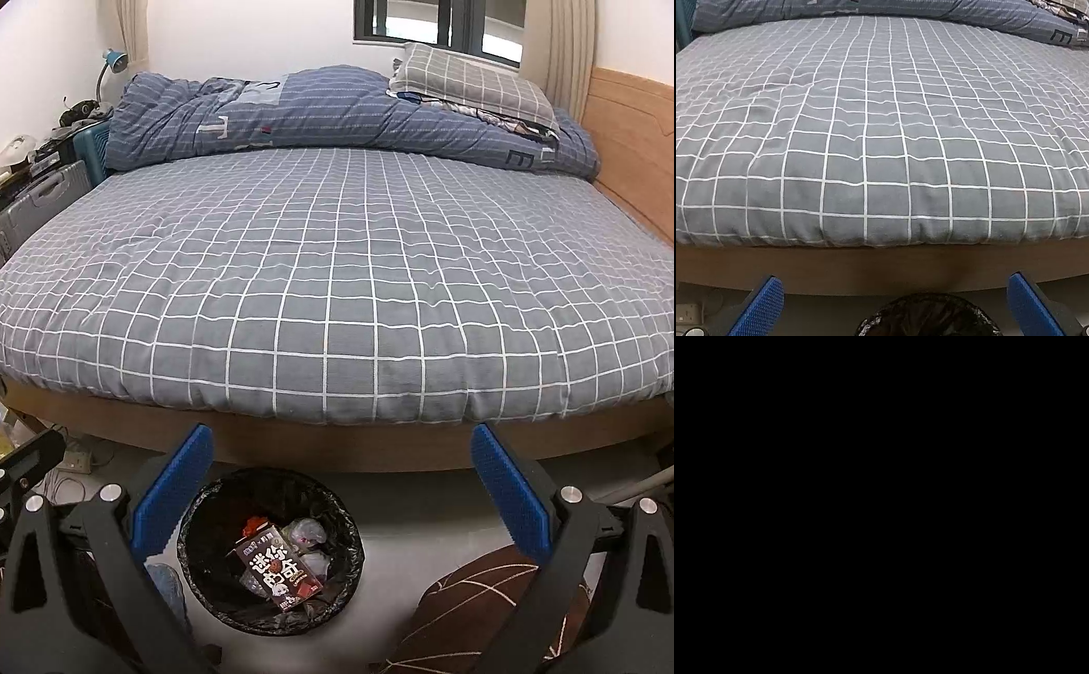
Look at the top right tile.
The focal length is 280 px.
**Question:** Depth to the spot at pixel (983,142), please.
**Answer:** 350 mm

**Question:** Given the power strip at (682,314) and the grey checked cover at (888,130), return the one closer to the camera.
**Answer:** the grey checked cover

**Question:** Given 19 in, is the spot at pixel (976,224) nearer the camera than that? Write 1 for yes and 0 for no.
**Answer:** 1

